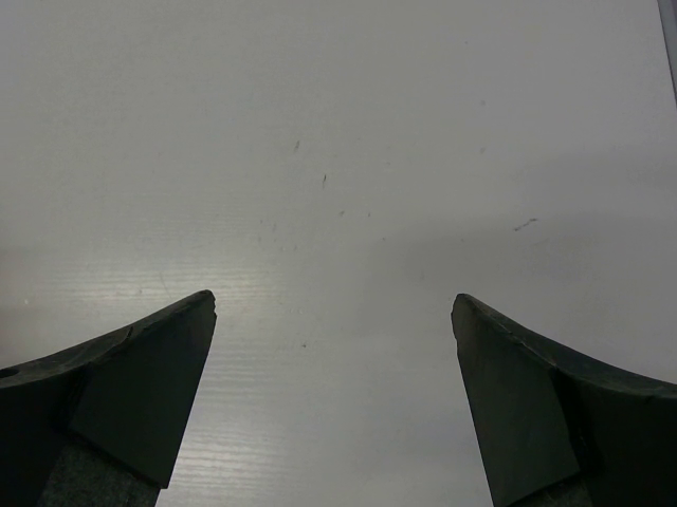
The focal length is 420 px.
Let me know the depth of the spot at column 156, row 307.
30.0 centimeters
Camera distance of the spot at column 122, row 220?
31.6 centimeters
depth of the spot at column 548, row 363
8.4 centimeters
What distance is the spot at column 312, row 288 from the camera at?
29.6 centimeters
